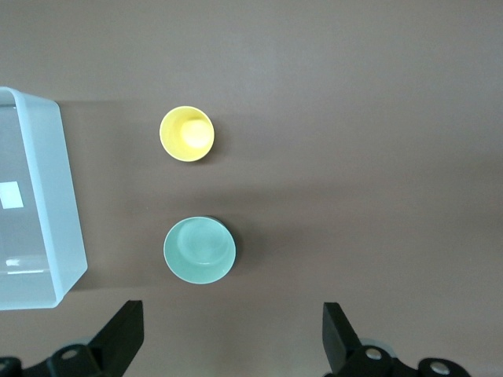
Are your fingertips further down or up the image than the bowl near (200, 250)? Down.
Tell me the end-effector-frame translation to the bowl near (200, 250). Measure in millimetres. Left by 88 mm, down by 78 mm, forward by 384 mm.
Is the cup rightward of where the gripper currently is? No.
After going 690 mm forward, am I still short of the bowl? No.
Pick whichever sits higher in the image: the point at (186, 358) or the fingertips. The fingertips.
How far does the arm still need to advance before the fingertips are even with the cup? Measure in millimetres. 347 mm.
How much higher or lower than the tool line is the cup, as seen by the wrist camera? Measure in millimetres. Up by 125 mm.
